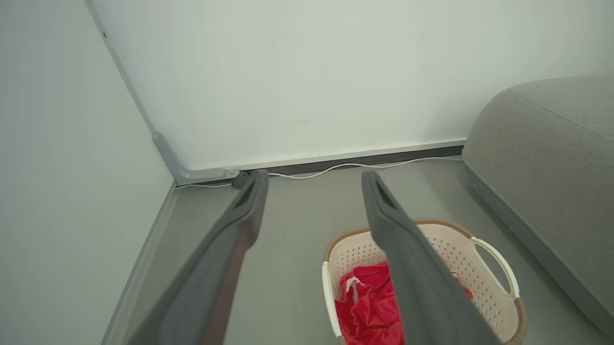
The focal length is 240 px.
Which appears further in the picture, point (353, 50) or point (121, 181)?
point (353, 50)

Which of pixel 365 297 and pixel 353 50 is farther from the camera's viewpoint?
pixel 353 50

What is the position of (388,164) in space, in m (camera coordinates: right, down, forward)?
(0.267, -0.004, 0.755)

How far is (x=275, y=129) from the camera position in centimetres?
66.1

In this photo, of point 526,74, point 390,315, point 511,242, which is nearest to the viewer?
point 390,315

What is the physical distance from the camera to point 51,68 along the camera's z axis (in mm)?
336

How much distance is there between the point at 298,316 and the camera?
43.8 centimetres

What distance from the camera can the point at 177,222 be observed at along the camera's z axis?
62.0 centimetres

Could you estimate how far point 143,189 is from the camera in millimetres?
523

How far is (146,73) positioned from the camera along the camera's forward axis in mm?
526

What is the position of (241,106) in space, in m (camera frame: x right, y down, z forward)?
(-0.168, -0.155, 0.609)

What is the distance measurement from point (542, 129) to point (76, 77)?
0.836 m

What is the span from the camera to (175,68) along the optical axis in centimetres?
53.0

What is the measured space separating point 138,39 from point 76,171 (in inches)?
12.12

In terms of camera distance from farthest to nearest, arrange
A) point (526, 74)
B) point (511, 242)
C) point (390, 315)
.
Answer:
point (526, 74) → point (511, 242) → point (390, 315)

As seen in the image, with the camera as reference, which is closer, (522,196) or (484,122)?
(522,196)

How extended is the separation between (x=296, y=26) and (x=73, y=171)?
0.500 meters

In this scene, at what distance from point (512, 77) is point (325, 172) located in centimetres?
60.5

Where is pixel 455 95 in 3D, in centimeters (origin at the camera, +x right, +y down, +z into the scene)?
(43.2, -20.3, 66.1)

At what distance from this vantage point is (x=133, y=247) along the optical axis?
46.1 cm

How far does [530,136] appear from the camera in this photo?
0.427 m

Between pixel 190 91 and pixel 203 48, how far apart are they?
0.364ft

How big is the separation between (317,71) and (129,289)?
2.027 ft
